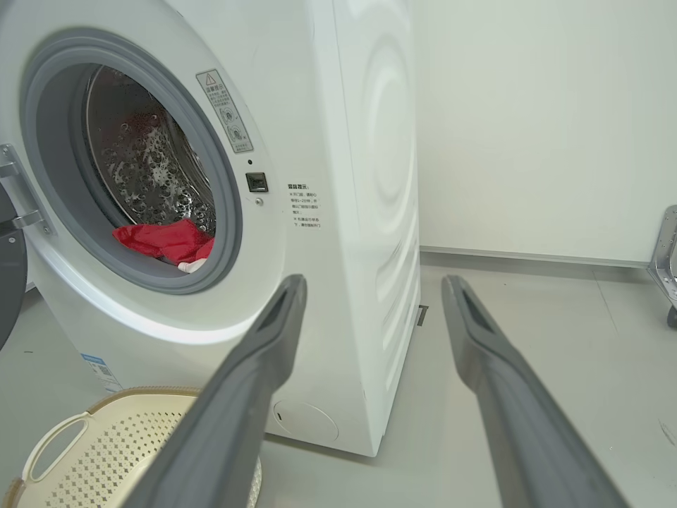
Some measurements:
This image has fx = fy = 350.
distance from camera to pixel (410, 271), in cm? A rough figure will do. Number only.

73

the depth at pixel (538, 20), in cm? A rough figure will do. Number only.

67

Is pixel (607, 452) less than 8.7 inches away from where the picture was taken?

No

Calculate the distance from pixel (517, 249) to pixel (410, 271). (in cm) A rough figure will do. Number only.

37

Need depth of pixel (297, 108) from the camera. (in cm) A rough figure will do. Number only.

31

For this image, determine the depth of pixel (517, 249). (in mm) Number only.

907

